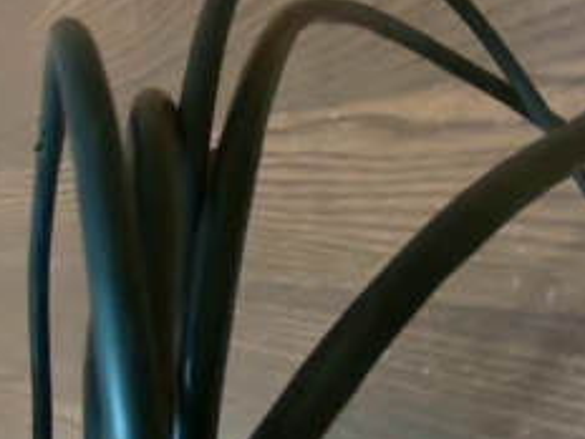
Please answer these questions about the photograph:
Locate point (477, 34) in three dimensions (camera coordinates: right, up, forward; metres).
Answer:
(0.058, 0.059, 0.274)

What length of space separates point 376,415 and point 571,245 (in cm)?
10.0

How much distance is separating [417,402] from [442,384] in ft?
0.043

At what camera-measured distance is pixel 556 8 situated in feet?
0.831

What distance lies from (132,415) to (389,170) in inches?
9.58

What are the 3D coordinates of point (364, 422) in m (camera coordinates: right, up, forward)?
(0.026, -0.076, 0.310)

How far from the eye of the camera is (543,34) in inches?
10.12

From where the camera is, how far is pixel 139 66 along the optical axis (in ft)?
1.530

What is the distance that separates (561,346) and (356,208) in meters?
0.097

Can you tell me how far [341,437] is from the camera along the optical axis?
320 mm

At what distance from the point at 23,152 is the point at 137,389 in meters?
0.593

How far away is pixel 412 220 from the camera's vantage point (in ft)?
0.971

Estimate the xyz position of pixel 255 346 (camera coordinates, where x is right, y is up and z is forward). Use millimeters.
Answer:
(-17, -57, 366)

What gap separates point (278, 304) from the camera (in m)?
0.356

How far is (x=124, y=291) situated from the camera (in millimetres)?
75

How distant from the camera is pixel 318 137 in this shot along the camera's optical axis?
13.29 inches

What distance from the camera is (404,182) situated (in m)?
0.300

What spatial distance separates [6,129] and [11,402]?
0.738ft
